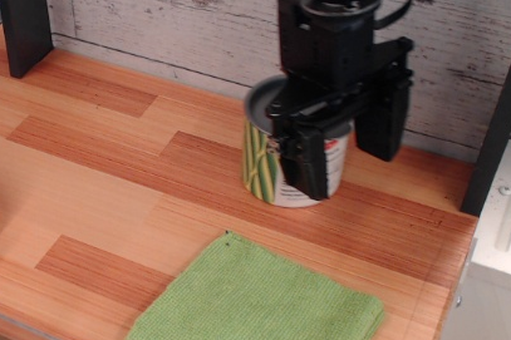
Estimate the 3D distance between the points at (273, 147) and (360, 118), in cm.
8.0
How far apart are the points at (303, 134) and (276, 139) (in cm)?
1.4
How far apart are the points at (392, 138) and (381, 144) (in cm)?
1.1
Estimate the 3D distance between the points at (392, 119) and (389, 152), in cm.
2.3
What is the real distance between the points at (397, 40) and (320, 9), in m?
0.08
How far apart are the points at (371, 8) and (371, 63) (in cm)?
4.0
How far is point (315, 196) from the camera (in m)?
0.43
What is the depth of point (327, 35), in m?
0.39
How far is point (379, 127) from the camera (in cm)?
45.2
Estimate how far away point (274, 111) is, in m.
0.40
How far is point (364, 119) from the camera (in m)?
0.46
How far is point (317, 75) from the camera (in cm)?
41.2
